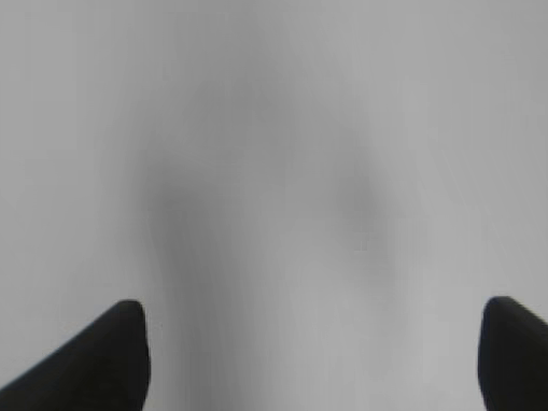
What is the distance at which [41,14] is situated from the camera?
337 millimetres

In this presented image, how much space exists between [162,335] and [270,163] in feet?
0.376

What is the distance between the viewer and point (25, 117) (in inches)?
13.20

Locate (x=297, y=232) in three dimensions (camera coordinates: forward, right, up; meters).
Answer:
(0.290, 0.013, -0.015)

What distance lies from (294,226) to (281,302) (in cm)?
4.2

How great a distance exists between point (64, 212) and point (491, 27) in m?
0.263

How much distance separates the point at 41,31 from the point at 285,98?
0.538 ft

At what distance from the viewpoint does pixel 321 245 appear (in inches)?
11.27

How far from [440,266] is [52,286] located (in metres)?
0.223

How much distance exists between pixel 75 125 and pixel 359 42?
0.176m

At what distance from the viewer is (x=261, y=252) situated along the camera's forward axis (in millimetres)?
294

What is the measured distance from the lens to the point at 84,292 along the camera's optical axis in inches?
12.55

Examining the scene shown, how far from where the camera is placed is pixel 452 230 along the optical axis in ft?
0.886

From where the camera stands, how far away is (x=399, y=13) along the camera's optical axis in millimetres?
282

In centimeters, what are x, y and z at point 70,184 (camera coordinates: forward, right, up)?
(32.5, -12.1, 1.3)

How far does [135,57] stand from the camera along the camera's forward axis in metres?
0.320

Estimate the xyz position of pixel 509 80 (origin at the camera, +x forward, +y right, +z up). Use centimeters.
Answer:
(26.6, 12.1, 6.5)

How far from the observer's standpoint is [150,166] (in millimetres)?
313
